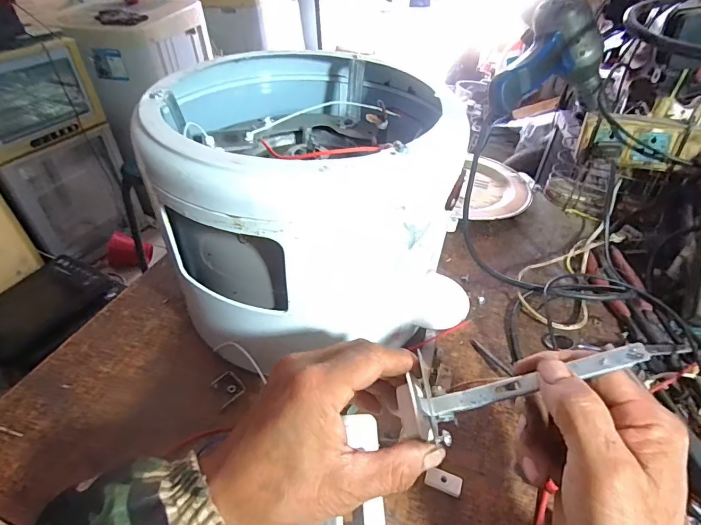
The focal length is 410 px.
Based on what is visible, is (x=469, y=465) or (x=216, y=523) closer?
(x=216, y=523)

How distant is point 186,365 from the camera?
35.8 cm

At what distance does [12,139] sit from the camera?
115.1 centimetres

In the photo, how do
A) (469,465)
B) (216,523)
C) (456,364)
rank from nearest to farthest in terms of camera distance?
(216,523) < (469,465) < (456,364)

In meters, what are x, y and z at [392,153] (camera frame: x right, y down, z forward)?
(0.026, -0.068, 0.253)

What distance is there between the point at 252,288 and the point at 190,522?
154 mm

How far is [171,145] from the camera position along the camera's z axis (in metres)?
0.25

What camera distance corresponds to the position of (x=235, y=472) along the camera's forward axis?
0.709 ft

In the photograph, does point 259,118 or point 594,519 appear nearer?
point 594,519

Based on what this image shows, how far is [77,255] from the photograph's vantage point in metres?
1.46

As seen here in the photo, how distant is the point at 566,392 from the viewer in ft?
0.69

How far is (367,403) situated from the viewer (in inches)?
11.48

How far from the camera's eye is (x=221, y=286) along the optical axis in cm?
31.8

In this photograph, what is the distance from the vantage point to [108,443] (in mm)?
317

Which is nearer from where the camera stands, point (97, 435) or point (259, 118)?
point (97, 435)

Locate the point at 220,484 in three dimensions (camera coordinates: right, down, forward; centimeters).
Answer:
(-6.9, 11.8, 21.7)

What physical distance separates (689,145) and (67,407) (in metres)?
0.67

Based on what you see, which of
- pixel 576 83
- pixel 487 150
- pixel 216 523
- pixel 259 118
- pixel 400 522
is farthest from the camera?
pixel 487 150

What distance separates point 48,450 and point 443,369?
12.10 inches

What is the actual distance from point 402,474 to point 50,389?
0.31 metres

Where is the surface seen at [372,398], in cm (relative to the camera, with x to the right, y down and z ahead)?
(1.5, 9.7, 29.2)

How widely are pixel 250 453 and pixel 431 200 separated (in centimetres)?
19.3

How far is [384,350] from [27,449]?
283 mm
